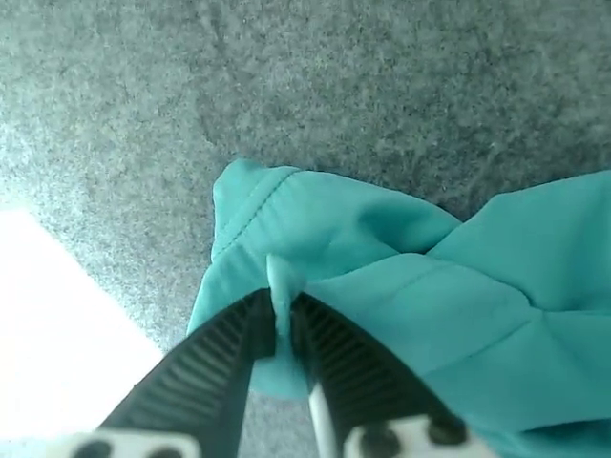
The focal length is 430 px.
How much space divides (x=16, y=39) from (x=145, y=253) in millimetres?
130

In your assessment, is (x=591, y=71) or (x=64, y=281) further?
(x=64, y=281)

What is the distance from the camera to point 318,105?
0.207 m

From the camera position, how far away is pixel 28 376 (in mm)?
239

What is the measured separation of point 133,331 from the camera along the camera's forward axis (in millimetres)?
229

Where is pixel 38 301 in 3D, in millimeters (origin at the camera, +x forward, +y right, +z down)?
(234, -144, 39)

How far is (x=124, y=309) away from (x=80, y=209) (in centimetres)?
5.7

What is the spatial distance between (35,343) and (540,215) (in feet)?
0.848

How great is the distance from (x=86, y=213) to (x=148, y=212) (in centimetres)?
3.4

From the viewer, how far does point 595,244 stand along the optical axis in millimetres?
166

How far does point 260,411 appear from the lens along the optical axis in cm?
22.3

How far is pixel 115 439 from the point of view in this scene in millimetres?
73

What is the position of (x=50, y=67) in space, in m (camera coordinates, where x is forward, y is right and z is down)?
(0.222, -0.130, -0.084)

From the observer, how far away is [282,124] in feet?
0.687

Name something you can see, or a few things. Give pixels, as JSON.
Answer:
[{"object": "teal shirt", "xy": [401, 277]}]

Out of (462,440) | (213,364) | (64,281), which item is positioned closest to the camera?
(462,440)

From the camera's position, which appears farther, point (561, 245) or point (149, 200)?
point (149, 200)

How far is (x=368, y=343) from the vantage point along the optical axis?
10.7cm
